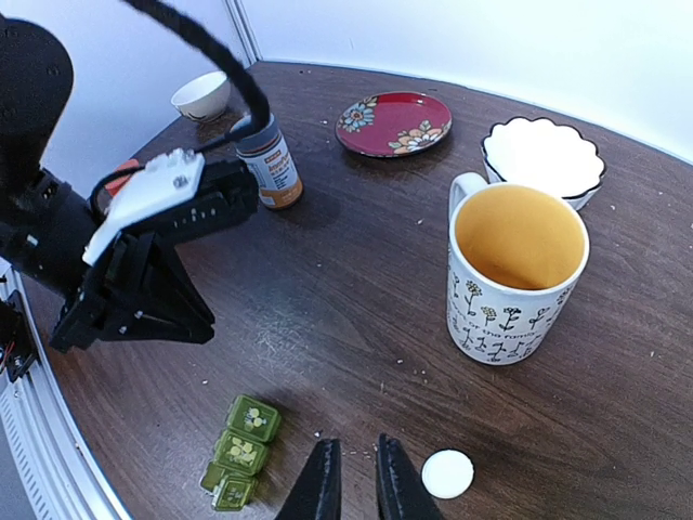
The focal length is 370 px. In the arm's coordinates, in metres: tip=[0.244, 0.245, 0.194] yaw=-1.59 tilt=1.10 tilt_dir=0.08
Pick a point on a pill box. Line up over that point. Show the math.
Pill box: pixel (240, 453)
Where the gripper would land: (404, 486)
Error right in the image ≈ -0.126 m
Error up in the image ≈ 0.025 m
Image right, in the arm's axes = (cos(yaw), sin(yaw)) = (cos(-1.59), sin(-1.59)) = (-0.019, -1.000)
Image up, in the arm's axes = (-sin(yaw), cos(yaw)) = (1.000, -0.019)
Move = error right × image right + error up × image up = -0.126 × (-0.019, -1.000) + 0.025 × (1.000, -0.019) = (0.027, 0.126) m
Target = tip + move = (0.244, 0.245) + (0.027, 0.126) = (0.271, 0.371) m
Length of the move = √(0.027² + 0.126²) = 0.129 m
Lined up before the move (within 0.02 m)? 0.129 ≥ 0.02, so no
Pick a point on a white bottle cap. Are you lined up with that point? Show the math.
White bottle cap: pixel (446, 472)
Where the gripper would land: (404, 486)
Error right in the image ≈ 0.030 m
Error up in the image ≈ 0.003 m
Image right, in the arm's axes = (cos(yaw), sin(yaw)) = (cos(-1.59), sin(-1.59)) = (-0.019, -1.000)
Image up, in the arm's axes = (-sin(yaw), cos(yaw)) = (1.000, -0.019)
Move = error right × image right + error up × image up = 0.030 × (-0.019, -1.000) + 0.003 × (1.000, -0.019) = (0.002, -0.030) m
Target = tip + move = (0.244, 0.245) + (0.002, -0.030) = (0.246, 0.215) m
Length of the move = √(0.002² + (-0.030)²) = 0.030 m
Lined up (within 0.02 m)? 0.030 ≥ 0.02, so no
